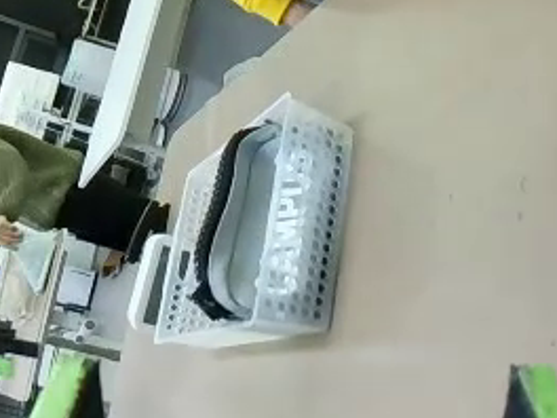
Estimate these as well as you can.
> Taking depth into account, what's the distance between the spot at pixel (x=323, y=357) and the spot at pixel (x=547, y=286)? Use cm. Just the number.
26
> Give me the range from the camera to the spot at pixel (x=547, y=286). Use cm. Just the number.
42
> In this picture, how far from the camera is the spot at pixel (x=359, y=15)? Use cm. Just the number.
75
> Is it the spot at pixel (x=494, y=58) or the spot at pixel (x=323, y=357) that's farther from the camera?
spot at pixel (x=323, y=357)
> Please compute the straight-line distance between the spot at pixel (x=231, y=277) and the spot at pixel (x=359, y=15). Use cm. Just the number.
30
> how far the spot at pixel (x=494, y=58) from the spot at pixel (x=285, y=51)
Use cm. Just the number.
44
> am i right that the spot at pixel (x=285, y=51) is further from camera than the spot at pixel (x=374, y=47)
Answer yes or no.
Yes.
